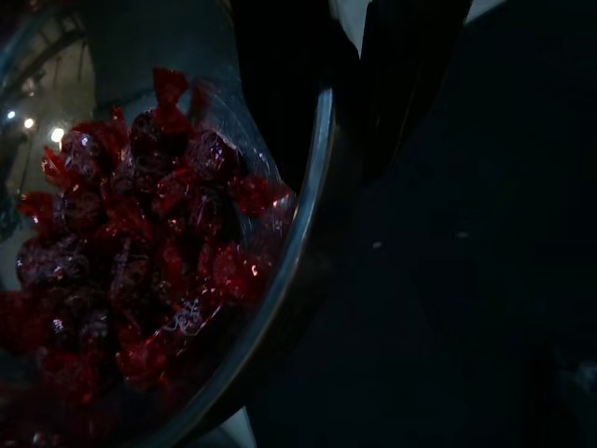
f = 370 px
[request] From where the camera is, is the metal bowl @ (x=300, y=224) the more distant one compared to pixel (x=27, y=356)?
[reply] No.
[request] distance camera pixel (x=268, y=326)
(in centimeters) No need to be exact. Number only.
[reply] 7
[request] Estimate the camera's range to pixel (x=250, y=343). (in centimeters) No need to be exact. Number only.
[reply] 7
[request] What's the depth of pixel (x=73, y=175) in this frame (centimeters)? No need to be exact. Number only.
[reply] 16
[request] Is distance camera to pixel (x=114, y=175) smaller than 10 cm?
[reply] No.
